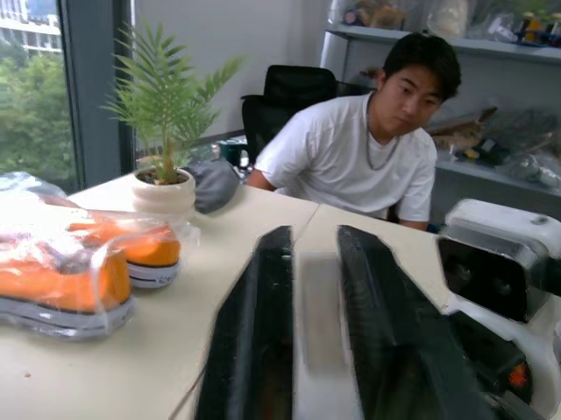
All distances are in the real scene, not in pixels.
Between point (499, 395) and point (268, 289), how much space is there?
0.131 meters

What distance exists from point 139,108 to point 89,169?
0.636 meters

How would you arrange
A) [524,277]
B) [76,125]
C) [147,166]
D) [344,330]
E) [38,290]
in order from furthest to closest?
[76,125]
[147,166]
[38,290]
[524,277]
[344,330]

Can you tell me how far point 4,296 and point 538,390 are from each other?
38.1 centimetres

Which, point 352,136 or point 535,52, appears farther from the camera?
point 535,52

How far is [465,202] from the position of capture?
16.3cm

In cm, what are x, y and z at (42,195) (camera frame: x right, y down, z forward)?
(-27.0, -1.8, 38.8)

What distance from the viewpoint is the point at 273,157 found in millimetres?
967

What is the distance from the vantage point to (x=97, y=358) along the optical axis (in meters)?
0.296

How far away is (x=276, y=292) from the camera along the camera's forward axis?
6.9 centimetres

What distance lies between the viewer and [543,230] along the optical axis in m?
0.134

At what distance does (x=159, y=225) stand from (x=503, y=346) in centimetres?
31.7

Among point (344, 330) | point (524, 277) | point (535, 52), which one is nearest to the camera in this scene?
point (344, 330)

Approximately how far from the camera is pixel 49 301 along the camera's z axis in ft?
0.960

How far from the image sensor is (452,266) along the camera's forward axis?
16.2cm

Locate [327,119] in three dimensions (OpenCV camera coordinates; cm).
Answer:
(12.9, -25.4, 95.4)

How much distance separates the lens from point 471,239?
0.146 m

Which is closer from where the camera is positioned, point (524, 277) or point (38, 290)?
point (524, 277)

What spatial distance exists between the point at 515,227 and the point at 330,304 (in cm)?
9.8

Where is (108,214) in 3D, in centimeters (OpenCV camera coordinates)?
(-17.8, 0.4, 35.5)

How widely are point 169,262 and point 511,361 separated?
12.39 inches

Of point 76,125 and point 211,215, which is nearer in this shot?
point 211,215

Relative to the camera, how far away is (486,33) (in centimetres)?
123.8
